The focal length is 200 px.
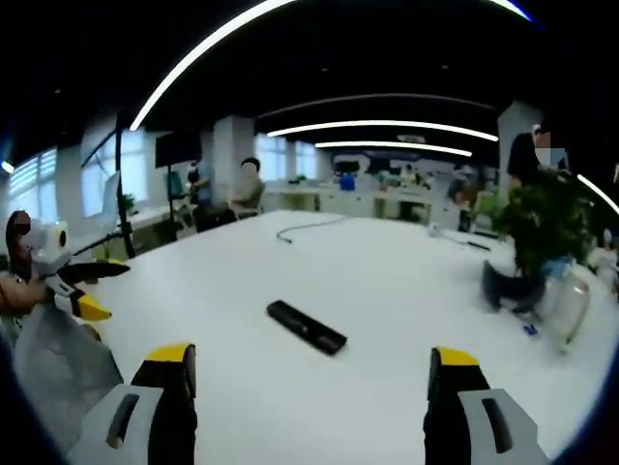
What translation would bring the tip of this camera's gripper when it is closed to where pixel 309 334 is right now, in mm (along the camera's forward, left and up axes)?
(145, 13, -67)

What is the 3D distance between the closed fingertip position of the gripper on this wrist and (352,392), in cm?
13.3

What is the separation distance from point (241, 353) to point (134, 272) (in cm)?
50.2

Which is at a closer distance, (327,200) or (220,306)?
(220,306)

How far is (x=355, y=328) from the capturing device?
299mm

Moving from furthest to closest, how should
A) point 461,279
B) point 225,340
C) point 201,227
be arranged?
point 201,227 > point 461,279 > point 225,340

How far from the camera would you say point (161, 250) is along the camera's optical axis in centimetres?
64.8

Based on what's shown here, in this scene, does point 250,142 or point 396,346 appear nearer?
point 396,346

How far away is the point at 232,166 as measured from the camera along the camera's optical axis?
132.24 inches

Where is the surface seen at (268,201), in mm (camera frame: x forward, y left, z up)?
(2971, 628, 696)

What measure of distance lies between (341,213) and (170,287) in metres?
2.527

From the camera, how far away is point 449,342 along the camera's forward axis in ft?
0.785

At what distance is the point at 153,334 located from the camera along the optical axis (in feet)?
0.826

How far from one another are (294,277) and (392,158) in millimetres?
5039

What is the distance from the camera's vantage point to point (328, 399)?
183 mm

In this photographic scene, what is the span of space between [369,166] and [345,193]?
2576 mm

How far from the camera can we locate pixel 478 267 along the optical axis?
46.6 cm

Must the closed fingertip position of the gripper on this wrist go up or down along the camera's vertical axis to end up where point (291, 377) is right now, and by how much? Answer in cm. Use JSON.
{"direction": "down", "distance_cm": 10.3}

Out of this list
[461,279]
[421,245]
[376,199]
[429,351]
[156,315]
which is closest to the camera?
[429,351]

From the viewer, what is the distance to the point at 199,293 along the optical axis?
390 mm

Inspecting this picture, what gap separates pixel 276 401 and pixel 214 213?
235.3 centimetres

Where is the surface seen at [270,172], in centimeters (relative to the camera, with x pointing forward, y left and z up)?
(477.9, 99.3, 187.7)

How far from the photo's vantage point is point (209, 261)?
55.7cm

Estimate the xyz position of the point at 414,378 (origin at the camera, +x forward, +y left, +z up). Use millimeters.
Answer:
(195, -131, -164)

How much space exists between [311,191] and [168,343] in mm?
2904

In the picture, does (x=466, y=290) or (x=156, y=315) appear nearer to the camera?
(x=156, y=315)

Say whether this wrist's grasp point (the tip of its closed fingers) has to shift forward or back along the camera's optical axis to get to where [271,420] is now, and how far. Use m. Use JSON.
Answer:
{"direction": "forward", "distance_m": 0.027}
